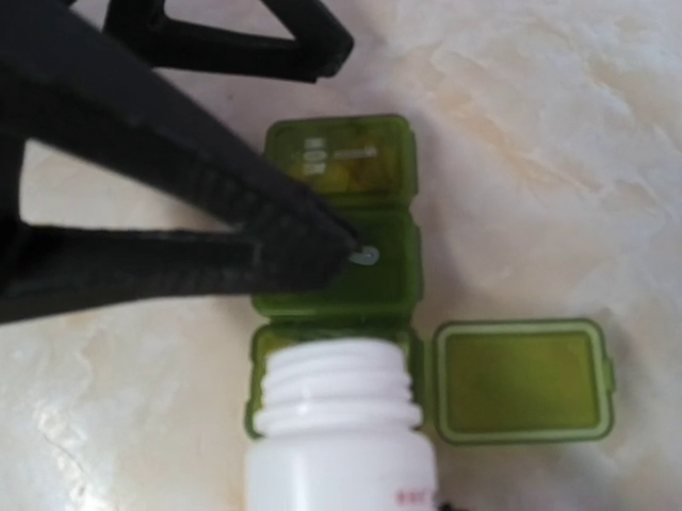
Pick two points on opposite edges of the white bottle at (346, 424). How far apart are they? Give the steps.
Actual size ≈ 2.8 cm
Opposite edges: (256, 424), (419, 424)
Size in pixels = 419 - 256 = 163 px
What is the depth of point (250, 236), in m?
0.096
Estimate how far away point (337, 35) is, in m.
0.153
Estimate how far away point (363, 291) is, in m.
0.127
